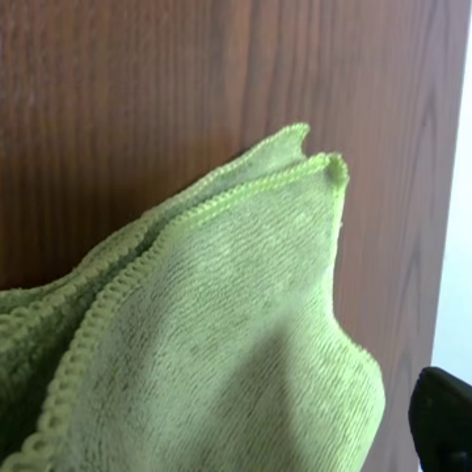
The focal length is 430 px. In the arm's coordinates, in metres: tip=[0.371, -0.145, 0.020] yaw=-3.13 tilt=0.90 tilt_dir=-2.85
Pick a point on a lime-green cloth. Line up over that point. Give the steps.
Lime-green cloth: at (175, 362)
Going straight down, the gripper lands at: (109, 339)
Gap right in the picture ≈ 0.013 m
Gap up in the picture ≈ -0.009 m
Picture right, in the arm's axes = (cos(yaw), sin(yaw)) = (cos(-3.13), sin(-3.13)) = (-1.000, -0.012)
Picture up, in the arm's axes = (-sin(yaw), cos(yaw)) = (0.012, -1.000)
Move = gap right × picture right + gap up × picture up = 0.013 × (-1.000, -0.012) + (-0.009) × (0.012, -1.000) = (-0.013, 0.009) m
Goal = tip + move = (0.371, -0.145) + (-0.013, 0.009) = (0.358, -0.136) m
Length of the move = √((-0.013)² + 0.009²) = 0.016 m
Lined up before the move (within 0.02 m)? 0.016 < 0.02, so yes
